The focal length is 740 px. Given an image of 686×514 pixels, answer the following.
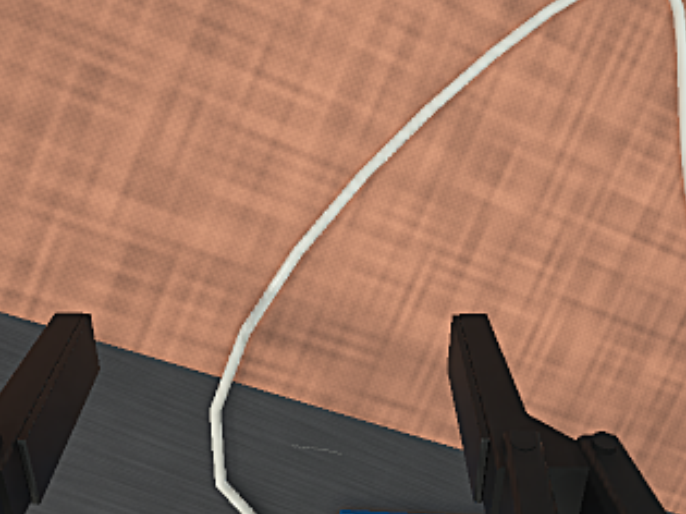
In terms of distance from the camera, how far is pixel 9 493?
0.458 feet

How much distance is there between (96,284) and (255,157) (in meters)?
0.058

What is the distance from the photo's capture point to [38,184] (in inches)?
8.10

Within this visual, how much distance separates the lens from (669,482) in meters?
0.284

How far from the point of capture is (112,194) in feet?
0.691

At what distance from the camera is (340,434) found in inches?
9.80

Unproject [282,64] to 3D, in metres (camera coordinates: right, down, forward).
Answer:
(-0.017, -0.055, 0.210)

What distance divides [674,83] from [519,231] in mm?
70

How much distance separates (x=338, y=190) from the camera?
0.224 meters

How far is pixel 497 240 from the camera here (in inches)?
9.45

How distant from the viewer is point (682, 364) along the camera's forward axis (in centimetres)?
27.0

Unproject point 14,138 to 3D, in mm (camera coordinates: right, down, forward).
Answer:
(-89, -32, 201)

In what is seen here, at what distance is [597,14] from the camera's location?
22.5cm

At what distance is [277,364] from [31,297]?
0.245 ft

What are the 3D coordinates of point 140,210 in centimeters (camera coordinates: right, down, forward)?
(-5.8, -1.4, 21.4)
